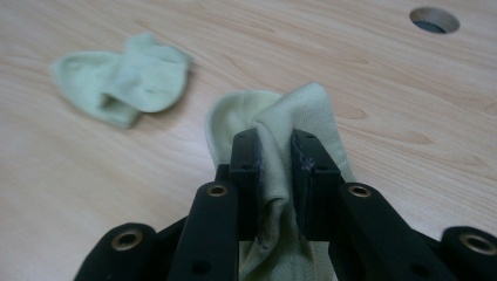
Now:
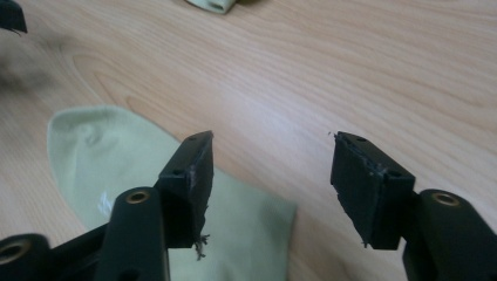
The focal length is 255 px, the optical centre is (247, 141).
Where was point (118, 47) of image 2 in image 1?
out of view
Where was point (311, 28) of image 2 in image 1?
hidden
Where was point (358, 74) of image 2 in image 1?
hidden
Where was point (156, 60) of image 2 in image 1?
[37, 198]
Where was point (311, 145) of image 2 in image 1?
out of view
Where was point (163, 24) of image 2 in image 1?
[52, 140]
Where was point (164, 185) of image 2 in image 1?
on the gripper
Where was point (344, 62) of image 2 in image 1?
hidden
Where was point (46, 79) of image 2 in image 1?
out of view
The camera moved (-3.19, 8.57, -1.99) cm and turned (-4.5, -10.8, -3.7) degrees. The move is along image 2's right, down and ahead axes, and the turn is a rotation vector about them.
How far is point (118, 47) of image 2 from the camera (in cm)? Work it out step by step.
Same point in image 1: out of view, so can't triangulate
Estimated depth ≈ 23.2 cm
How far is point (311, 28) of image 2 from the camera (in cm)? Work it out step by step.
Same point in image 1: hidden, so can't triangulate
Estimated depth ≈ 20.8 cm
